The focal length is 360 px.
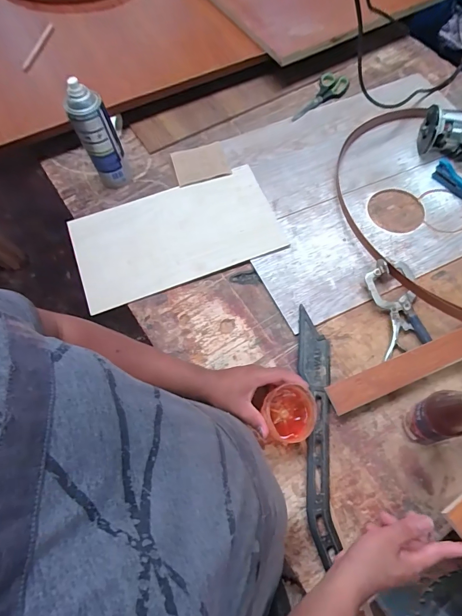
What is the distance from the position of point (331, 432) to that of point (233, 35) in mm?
867

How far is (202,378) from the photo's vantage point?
51.8 cm

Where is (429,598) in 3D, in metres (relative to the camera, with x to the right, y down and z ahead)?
(0.396, 0.582, 0.624)

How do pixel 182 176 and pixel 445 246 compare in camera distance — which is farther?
pixel 182 176

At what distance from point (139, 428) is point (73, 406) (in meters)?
0.055

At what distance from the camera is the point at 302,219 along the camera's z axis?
0.721 metres

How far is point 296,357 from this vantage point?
590 millimetres

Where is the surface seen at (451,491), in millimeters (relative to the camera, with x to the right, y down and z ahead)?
(319, 266, 466)

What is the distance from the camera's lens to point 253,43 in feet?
2.763

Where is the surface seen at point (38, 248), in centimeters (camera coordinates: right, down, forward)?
(-91.0, -26.6, 188.5)

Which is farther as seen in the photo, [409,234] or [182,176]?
[182,176]

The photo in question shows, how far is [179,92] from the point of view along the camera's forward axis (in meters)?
0.847

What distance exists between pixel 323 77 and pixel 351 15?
118mm

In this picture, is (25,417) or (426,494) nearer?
(25,417)

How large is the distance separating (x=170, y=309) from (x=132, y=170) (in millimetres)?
351

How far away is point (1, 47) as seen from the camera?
1107mm

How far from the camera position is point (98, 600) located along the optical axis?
0.571 feet

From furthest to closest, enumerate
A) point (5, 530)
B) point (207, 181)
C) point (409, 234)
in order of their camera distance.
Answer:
point (207, 181)
point (409, 234)
point (5, 530)

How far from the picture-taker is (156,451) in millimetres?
270

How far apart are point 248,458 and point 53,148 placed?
0.791 m

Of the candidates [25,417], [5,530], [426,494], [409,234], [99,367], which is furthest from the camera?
[409,234]

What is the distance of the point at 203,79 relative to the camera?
0.859 metres

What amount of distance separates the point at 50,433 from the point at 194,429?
134 mm
